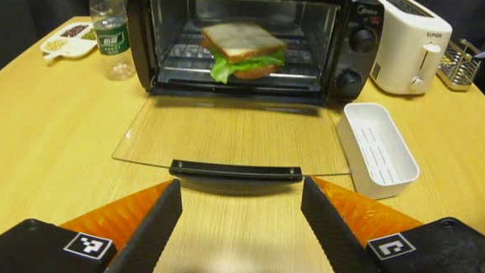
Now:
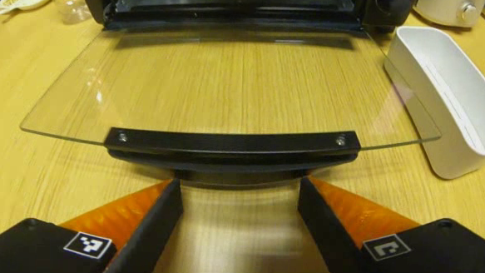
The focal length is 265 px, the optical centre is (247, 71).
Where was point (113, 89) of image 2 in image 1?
[158, 135]
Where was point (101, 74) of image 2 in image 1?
[148, 125]
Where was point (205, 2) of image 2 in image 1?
[221, 83]
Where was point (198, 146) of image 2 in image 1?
[220, 171]
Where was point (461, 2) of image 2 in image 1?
[411, 77]
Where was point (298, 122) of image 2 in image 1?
[274, 162]
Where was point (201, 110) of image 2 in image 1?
[217, 152]
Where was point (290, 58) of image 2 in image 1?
[274, 122]
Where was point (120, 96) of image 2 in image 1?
[163, 140]
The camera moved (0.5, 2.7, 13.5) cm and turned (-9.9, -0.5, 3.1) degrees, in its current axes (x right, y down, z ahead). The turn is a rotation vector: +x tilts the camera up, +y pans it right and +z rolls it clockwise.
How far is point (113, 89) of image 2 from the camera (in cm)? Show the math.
Same point in image 1: (158, 135)
Lens distortion: too large to triangulate
Estimated depth ≈ 21.1 cm
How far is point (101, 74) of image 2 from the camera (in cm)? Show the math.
Same point in image 1: (148, 125)
Lens distortion: too large to triangulate
Estimated depth ≈ 22.6 cm
